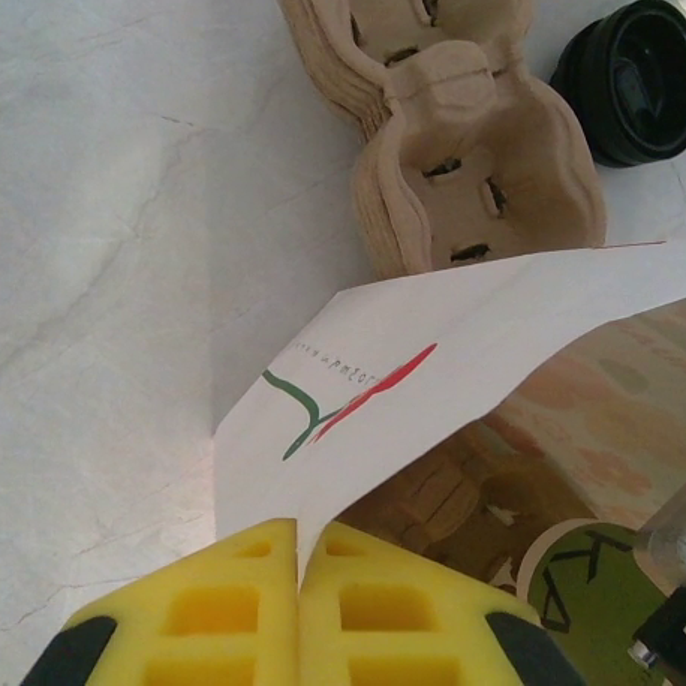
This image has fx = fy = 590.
Of the two sideways gaps around the green cup seen at [586, 596], is the gap to the left border the smaller one?
(1) no (2) yes
1
Are both of these false from the camera's view: 'the green cup seen at [586, 596] is left of the gripper' and 'the gripper is right of the green cup seen at [586, 596]'?
(1) no (2) yes
2
With pixel rows counted downward from the top edge, which has the larger row number, the green cup seen at [586, 596] or the loose black lid seen at [638, 80]?
(1) the loose black lid (2) the green cup
2
